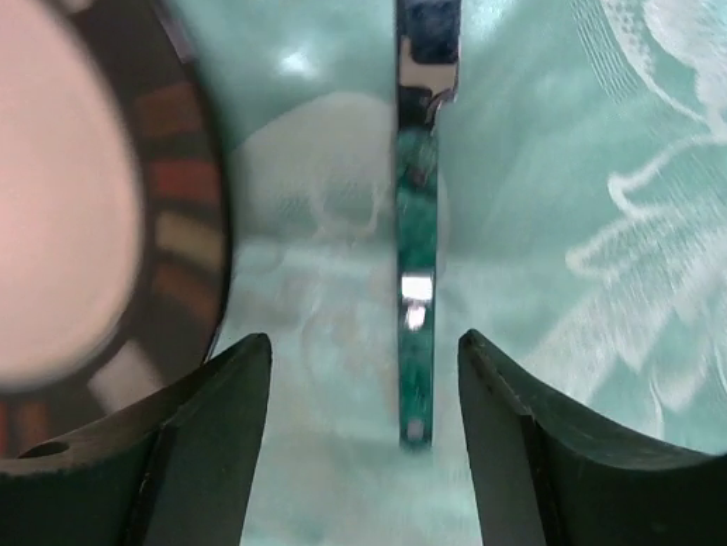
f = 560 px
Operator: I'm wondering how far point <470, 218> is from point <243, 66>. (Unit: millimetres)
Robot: 80
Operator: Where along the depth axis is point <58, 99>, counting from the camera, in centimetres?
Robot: 16.4
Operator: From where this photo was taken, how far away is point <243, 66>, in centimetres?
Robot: 16.0
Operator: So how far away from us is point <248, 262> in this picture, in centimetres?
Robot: 18.7
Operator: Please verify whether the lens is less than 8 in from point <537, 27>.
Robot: yes
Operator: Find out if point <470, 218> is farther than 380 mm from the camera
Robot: no
